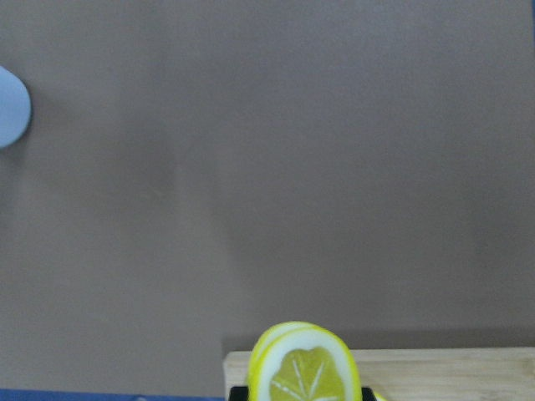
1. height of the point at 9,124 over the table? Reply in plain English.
It's 0.8 inches up.
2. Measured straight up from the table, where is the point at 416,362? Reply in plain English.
It's 0.8 inches up.
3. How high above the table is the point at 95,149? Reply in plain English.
It's 0.0 inches up.
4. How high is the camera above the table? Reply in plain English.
It's 10.3 inches up.
